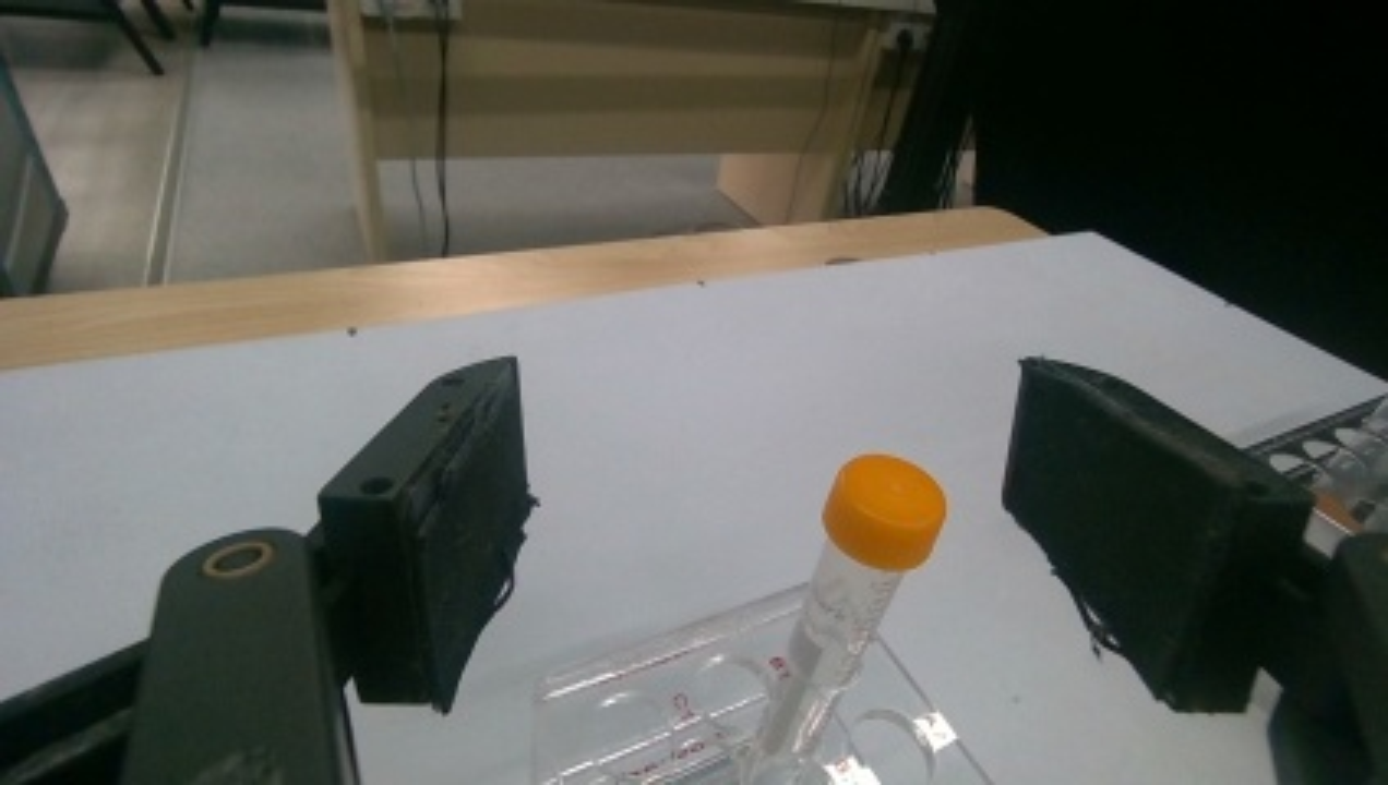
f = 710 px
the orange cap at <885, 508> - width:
2.0 cm
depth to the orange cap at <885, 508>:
12.8 cm
